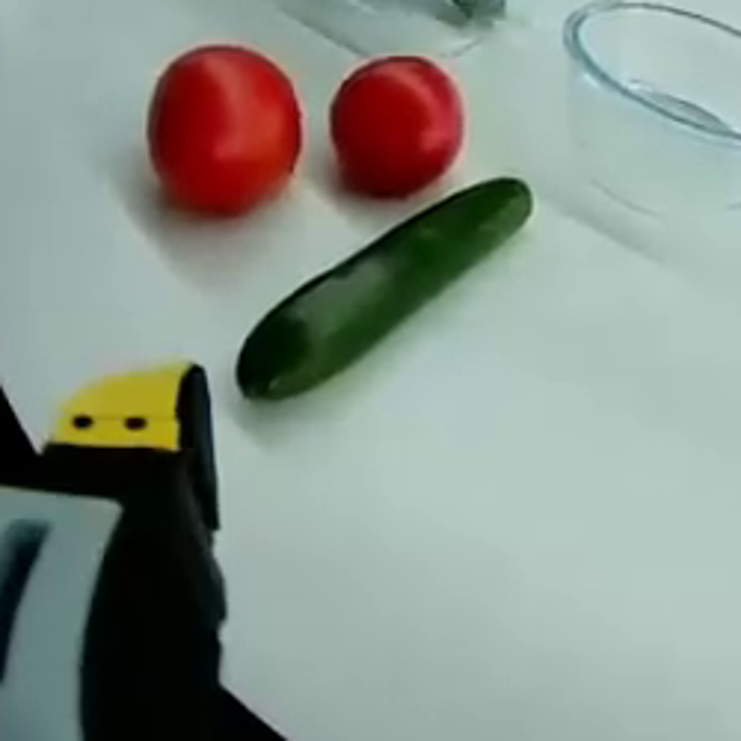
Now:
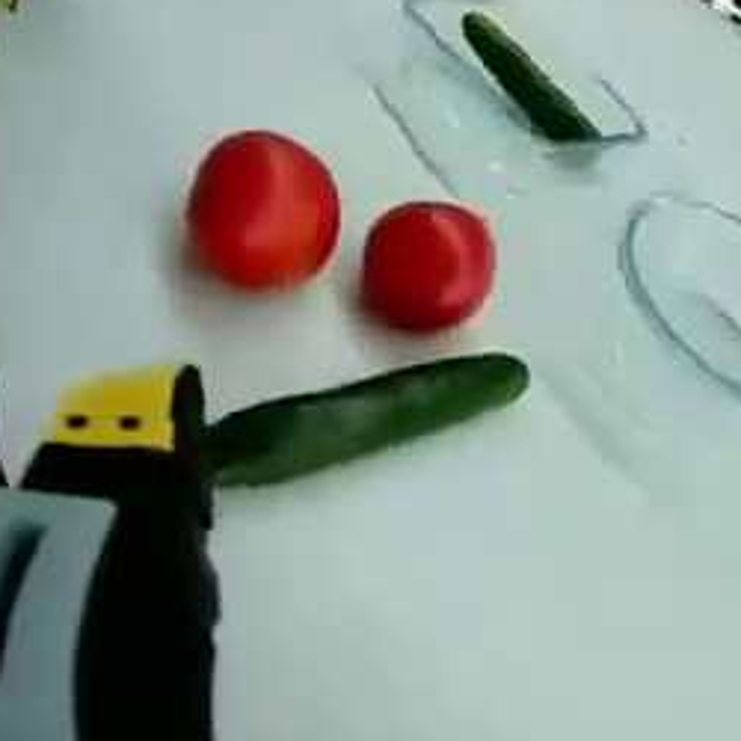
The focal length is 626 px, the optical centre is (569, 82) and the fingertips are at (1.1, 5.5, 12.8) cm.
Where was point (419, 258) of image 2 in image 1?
[389, 114]
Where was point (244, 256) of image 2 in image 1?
[219, 170]
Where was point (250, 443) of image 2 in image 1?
[286, 348]
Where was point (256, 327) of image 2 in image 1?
[251, 239]
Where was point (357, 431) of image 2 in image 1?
[386, 297]
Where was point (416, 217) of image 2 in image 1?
[374, 78]
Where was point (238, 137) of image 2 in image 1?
[184, 59]
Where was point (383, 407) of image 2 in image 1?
[404, 264]
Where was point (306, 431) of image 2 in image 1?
[337, 314]
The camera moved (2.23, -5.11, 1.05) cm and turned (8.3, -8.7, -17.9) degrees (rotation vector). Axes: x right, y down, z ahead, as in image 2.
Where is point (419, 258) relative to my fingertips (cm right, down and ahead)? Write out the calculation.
Same point in image 1: (389, 114)
Lens distortion: too large to triangulate
Depth: about 27.6 cm
Right of the camera: about -7.0 cm
Down from the camera: about 8.2 cm
Offset = (right, down, depth) - fingertips = (-7.0, 8.2, 27.6) - (1.1, 5.5, 12.8) = (-8.1, 2.7, 14.8) cm
Between the fingers? no
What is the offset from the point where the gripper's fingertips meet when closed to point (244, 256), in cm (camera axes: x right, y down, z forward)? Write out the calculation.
Same point in image 1: (219, 170)
Lens distortion: too large to triangulate
Depth: about 23.5 cm
Right of the camera: about -14.0 cm
Down from the camera: about 7.5 cm
Offset = (right, down, depth) - fingertips = (-14.0, 7.5, 23.5) - (1.1, 5.5, 12.8) = (-15.1, 2.0, 10.7) cm
Between the fingers? no
